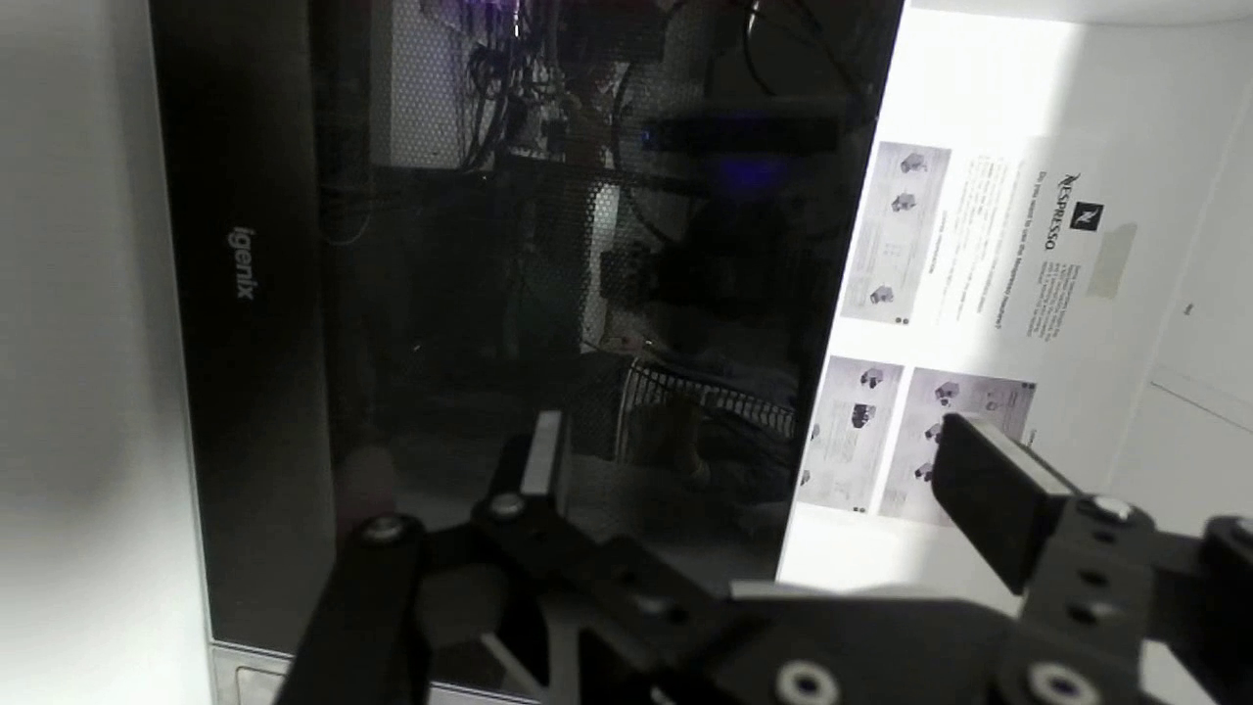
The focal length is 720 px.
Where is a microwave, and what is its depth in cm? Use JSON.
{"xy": [515, 194], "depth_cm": 24.8}
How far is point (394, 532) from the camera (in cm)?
10.4
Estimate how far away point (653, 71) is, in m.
0.231
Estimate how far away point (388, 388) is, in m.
0.275
